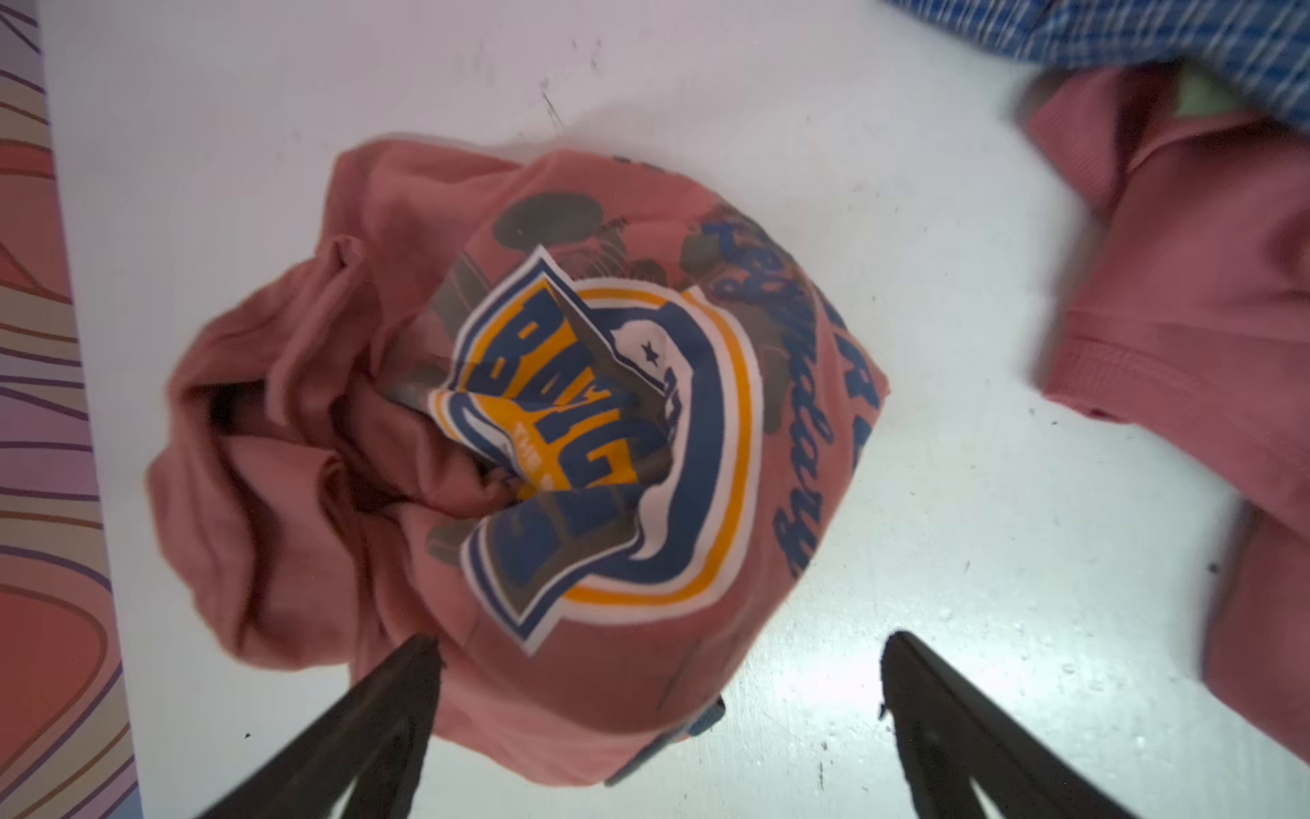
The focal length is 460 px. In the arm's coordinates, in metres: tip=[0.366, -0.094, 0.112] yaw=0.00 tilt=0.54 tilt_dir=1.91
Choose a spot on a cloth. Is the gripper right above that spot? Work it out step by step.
Cloth: at (484, 422)
Going straight down, the gripper lands at: (699, 544)
Offset right in the picture ≈ -0.059 m
Offset up in the picture ≈ 0.048 m
Picture right, in the arm's axes = (cos(yaw), sin(yaw)) = (cos(0.00), sin(0.00)) = (1.000, 0.000)
Picture up, in the arm's axes = (-sin(yaw), cos(yaw)) = (0.000, 1.000)
Move = offset right × picture right + offset up × picture up = -0.059 × (1.000, 0.000) + 0.048 × (0.000, 1.000) = (-0.059, 0.048) m
Target = tip + move = (0.366, -0.094) + (-0.059, 0.048) = (0.307, -0.046) m
Distance to move = √((-0.059)² + 0.048²) = 0.076 m
Lined up (within 0.02 m)? 0.076 ≥ 0.02, so no
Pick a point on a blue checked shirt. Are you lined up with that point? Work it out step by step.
Blue checked shirt: at (1175, 35)
Going straight down, the gripper lands at: (699, 544)
Offset right in the picture ≈ 0.138 m
Offset up in the picture ≈ 0.145 m
Picture right, in the arm's axes = (cos(yaw), sin(yaw)) = (cos(0.00), sin(0.00)) = (1.000, 0.000)
Picture up, in the arm's axes = (-sin(yaw), cos(yaw)) = (0.000, 1.000)
Move = offset right × picture right + offset up × picture up = 0.138 × (1.000, 0.000) + 0.145 × (0.000, 1.000) = (0.138, 0.145) m
Target = tip + move = (0.366, -0.094) + (0.138, 0.145) = (0.504, 0.051) m
Distance to move = √(0.138² + 0.145²) = 0.200 m
Lined up (within 0.02 m)? 0.200 ≥ 0.02, so no
